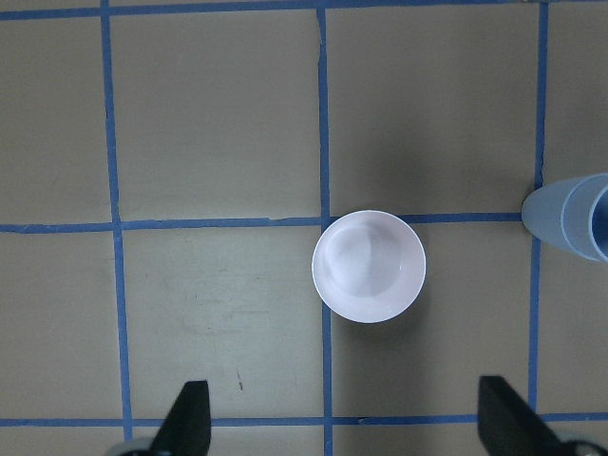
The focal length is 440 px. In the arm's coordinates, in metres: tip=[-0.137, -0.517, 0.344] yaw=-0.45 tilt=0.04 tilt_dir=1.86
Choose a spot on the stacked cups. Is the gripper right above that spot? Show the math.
Stacked cups: pixel (574, 213)
Where the gripper would land: (325, 256)
Error right in the picture ≈ 0.213 m
Error up in the picture ≈ 0.052 m
Picture right, in the arm's axes = (cos(yaw), sin(yaw)) = (cos(-0.45), sin(-0.45)) = (0.900, -0.435)
Picture up, in the arm's axes = (-sin(yaw), cos(yaw)) = (0.435, 0.900)
Move = error right · picture right + error up · picture up = 0.213 · (0.900, -0.435) + 0.052 · (0.435, 0.900) = (0.214, -0.046) m
New position = tip + move = (-0.137, -0.517) + (0.214, -0.046) = (0.077, -0.563) m
Distance to move = √(0.214² + (-0.046)²) = 0.219 m
Lined up (within 0.02 m)? 0.219 ≥ 0.02, so no
